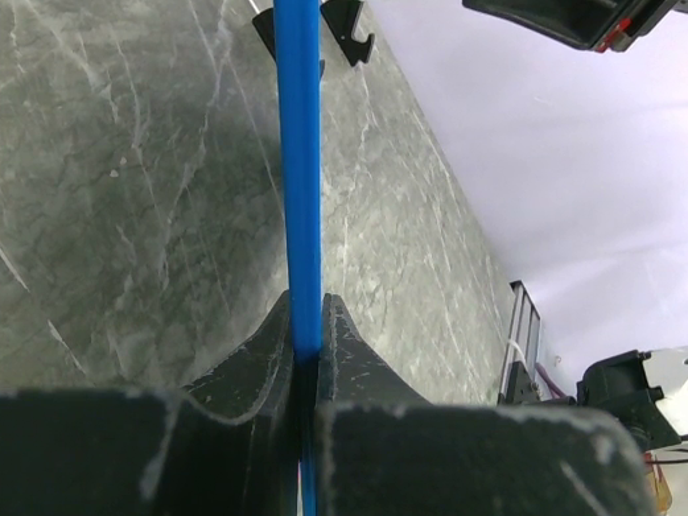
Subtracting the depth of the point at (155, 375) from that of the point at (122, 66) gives 45mm.
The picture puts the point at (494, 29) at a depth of 659mm.
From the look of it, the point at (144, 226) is 253mm from the camera.
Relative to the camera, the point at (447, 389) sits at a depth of 469mm.
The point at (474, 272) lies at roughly 648mm from the camera.
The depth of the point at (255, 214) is 329mm.
